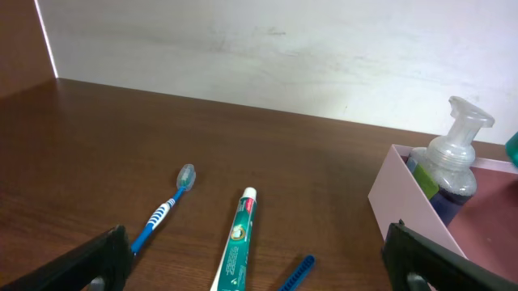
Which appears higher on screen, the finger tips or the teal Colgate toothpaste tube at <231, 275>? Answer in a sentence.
In the shot, the finger tips appear higher than the teal Colgate toothpaste tube at <231, 275>.
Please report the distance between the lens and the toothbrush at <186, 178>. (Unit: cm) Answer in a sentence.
The toothbrush at <186, 178> has a depth from the camera of 34.8 centimeters.
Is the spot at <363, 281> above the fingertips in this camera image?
No.
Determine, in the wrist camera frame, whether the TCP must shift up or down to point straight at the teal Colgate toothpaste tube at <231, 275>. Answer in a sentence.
For the fingers to point right at the teal Colgate toothpaste tube at <231, 275>, the wrist-cam view says move down.
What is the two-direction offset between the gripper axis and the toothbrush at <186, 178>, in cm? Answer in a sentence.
To line the gripper up with the toothbrush at <186, 178> in its own frame, it should move 9.7 centimeters to the left and 11.9 centimeters down.
